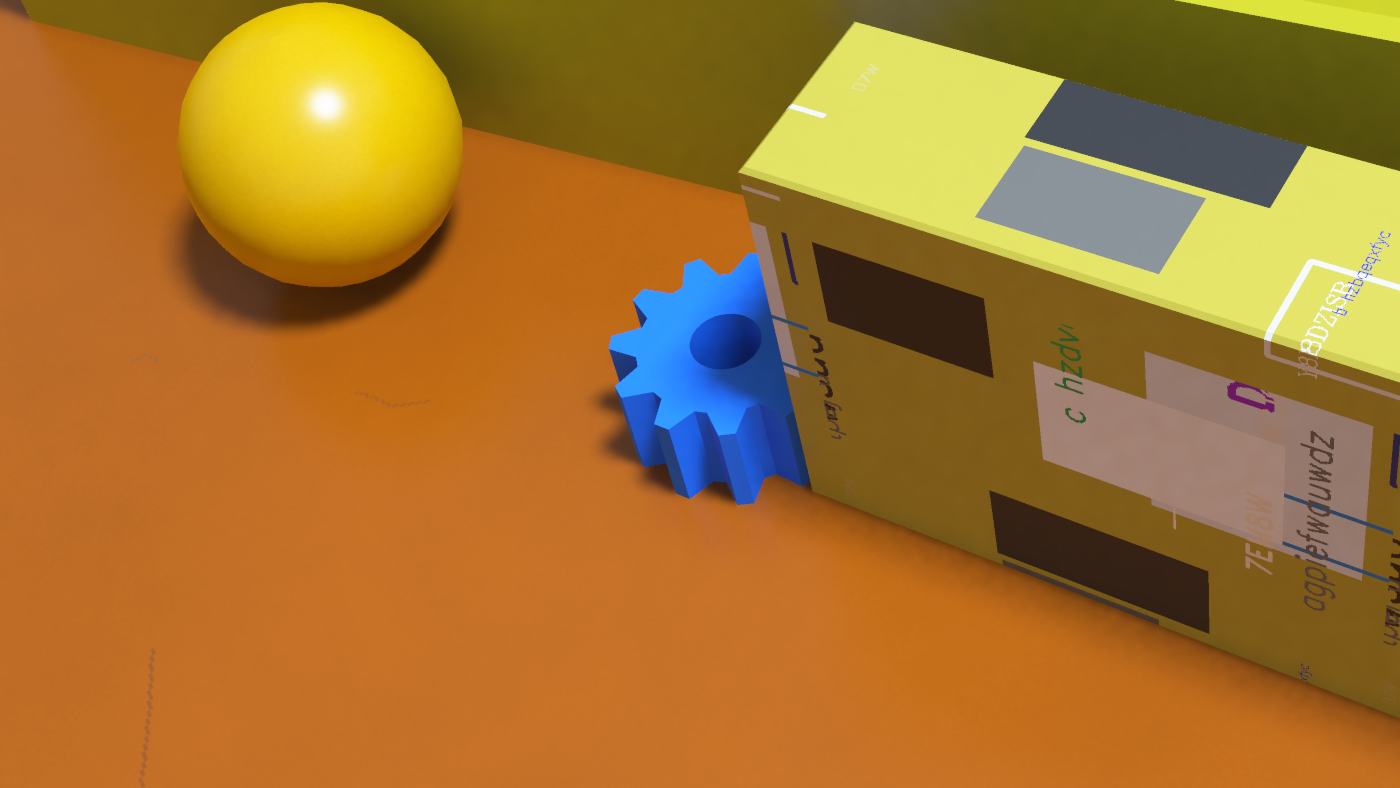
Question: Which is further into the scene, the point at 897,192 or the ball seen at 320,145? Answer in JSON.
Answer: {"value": "ball seen at 320,145"}

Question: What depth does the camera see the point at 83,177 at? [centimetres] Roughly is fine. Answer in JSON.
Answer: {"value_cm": 51}

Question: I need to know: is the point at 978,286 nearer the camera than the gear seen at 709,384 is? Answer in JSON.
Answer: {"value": true}

